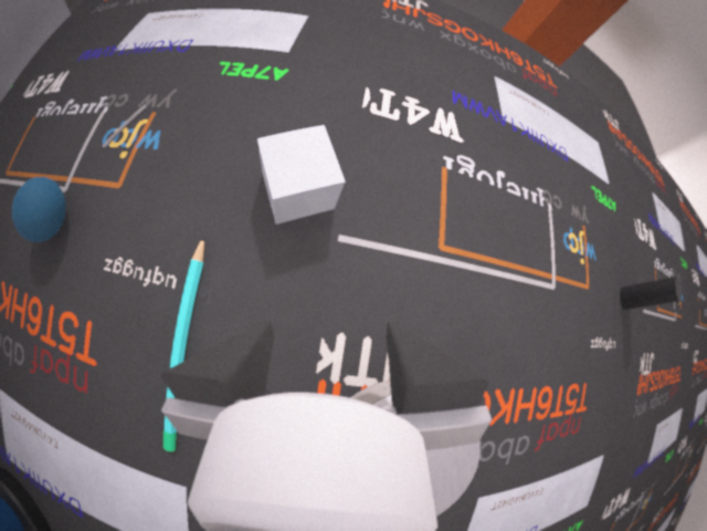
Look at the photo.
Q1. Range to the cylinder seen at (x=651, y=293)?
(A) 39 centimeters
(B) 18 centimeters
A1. B

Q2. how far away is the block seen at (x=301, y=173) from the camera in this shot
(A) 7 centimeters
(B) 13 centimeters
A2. B

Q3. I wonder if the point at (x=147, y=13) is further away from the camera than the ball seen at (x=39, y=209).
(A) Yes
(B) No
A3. A

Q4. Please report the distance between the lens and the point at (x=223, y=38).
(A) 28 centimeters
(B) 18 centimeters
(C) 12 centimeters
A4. B

